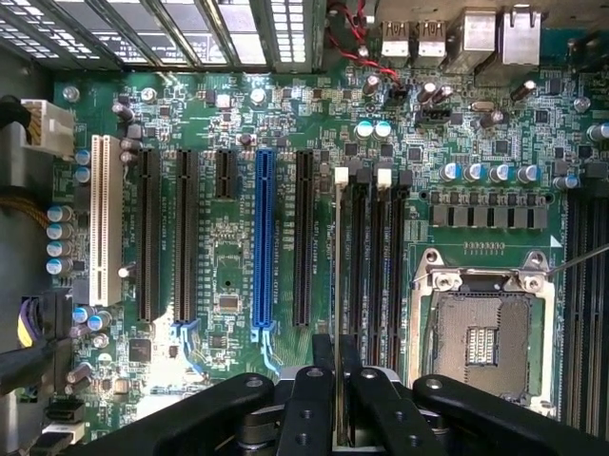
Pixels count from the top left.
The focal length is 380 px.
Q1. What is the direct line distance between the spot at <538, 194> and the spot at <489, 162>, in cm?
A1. 3.1cm

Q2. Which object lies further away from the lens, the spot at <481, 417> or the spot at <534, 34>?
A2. the spot at <534, 34>

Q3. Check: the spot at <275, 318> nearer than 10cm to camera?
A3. no

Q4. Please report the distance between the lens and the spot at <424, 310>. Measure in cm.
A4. 19.7cm

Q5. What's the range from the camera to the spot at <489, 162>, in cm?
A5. 19.6cm

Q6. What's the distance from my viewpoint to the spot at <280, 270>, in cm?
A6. 20.0cm

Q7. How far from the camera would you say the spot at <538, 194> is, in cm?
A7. 19.6cm

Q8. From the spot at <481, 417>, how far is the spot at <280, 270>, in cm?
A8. 12.8cm

